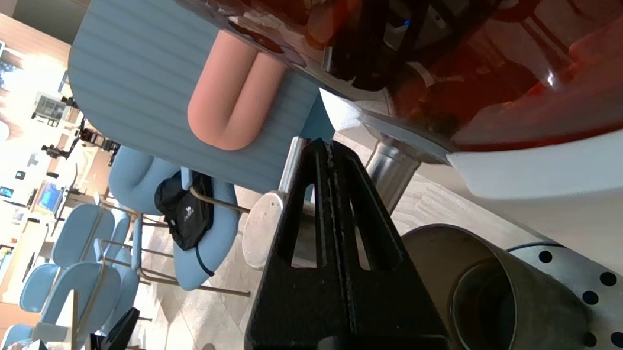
Prompt: Which is nearer to the camera, would you say: the surface at (141, 62) or the surface at (276, 96)?
Response: the surface at (141, 62)

Prompt: Would you say the surface at (22, 183) lies more than 200 centimeters from where the camera is? Answer yes or no.
Response: yes

Prompt: Can you tell how far the surface at (172, 151) is from the camera in centimeters?
Response: ~101.9 centimeters

Prompt: What distance is the surface at (155, 118) from the camera at in centimeters?
Response: ~97.8 centimeters

Prompt: does the surface at (317, 116) exceed 50 centimeters in distance from the camera
Answer yes or no.
Response: yes

Prompt: distance the surface at (276, 96) and the surface at (155, 118)
Report lengths in centimeters.
Response: ~35.5 centimeters

Prompt: How far from the surface at (141, 62) is the surface at (317, 116) in centimeters?
Response: ~49.7 centimeters

Prompt: How far away from the viewer does the surface at (224, 138) sit in centimeters?
Response: ~105.9 centimeters

